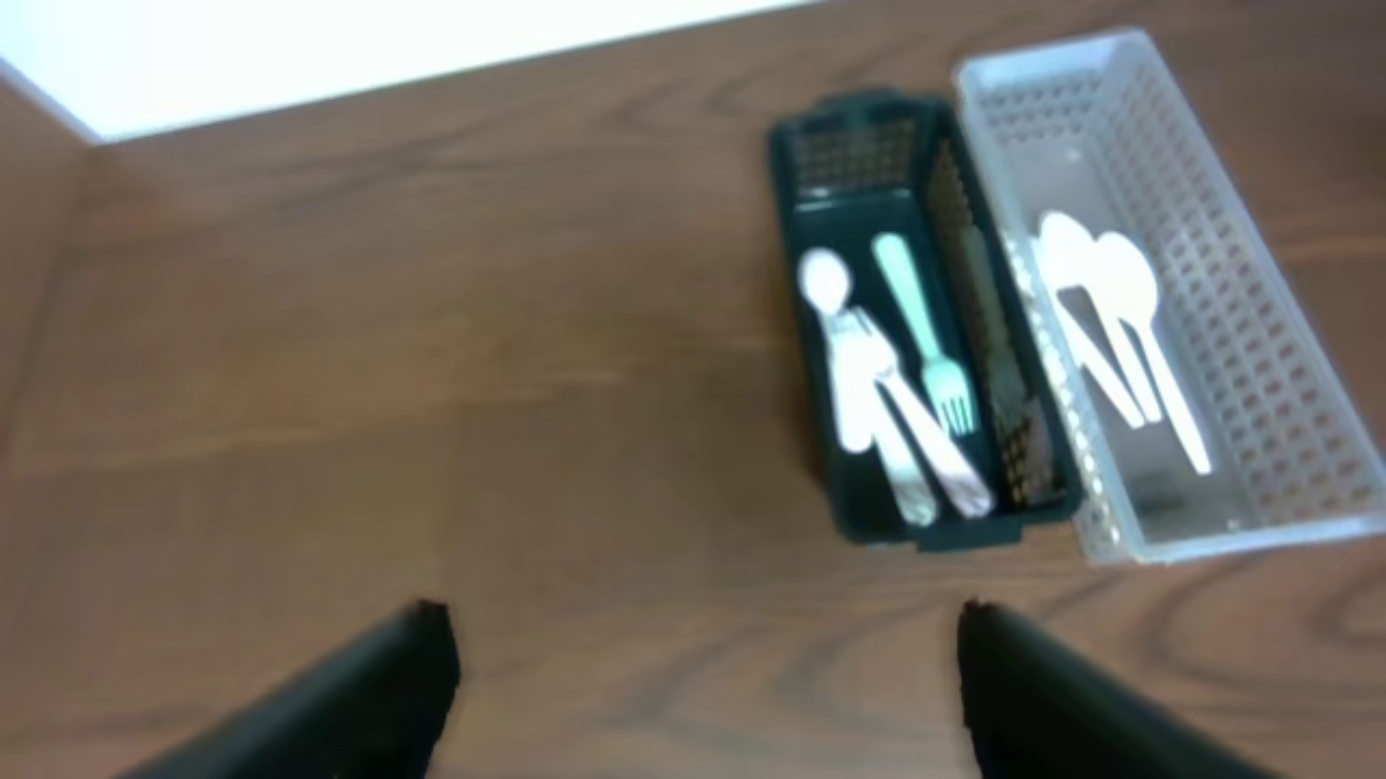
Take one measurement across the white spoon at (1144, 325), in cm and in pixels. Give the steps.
Actual size ≈ 14.2 cm
Edge pixels: (1117, 234), (1177, 436)
Size in pixels = √((1177 - 1117)² + (436 - 234)²) = 211 px
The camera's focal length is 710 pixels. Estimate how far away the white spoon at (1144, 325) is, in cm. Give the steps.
Distance = focal length × actual size / size in pixels = 710 × 14.2 / 211 = 47.8 cm
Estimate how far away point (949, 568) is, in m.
0.43
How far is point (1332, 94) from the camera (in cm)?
52.8
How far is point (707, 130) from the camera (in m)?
0.59
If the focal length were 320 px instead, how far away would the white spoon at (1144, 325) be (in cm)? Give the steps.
Distance = focal length × actual size / size in pixels = 320 × 14.2 / 211 = 21.5 cm
